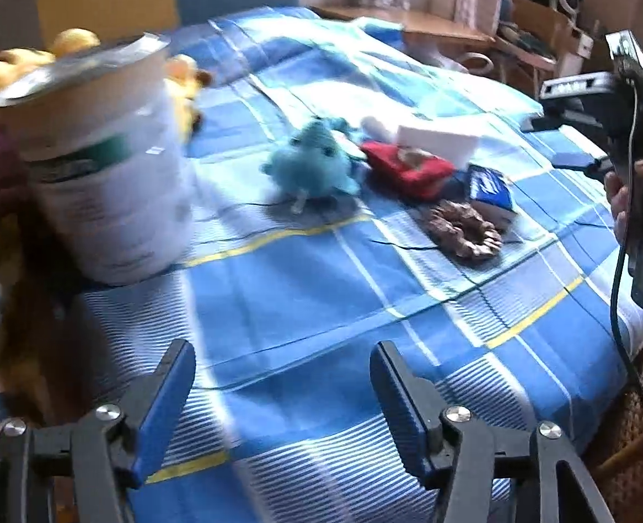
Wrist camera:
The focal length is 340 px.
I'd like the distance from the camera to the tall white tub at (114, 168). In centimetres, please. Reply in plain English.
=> The tall white tub at (114, 168) has a depth from the camera of 17 centimetres.
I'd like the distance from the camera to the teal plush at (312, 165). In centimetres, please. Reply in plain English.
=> The teal plush at (312, 165) has a depth from the camera of 28 centimetres.
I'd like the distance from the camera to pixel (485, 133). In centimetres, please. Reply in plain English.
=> Pixel (485, 133) has a depth from the camera of 44 centimetres.
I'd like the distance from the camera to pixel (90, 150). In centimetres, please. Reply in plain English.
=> Pixel (90, 150) has a depth from the camera of 15 centimetres.
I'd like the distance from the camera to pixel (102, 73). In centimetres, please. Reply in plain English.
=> Pixel (102, 73) has a depth from the camera of 13 centimetres.
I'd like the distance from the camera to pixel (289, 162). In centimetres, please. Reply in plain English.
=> Pixel (289, 162) has a depth from the camera of 28 centimetres.
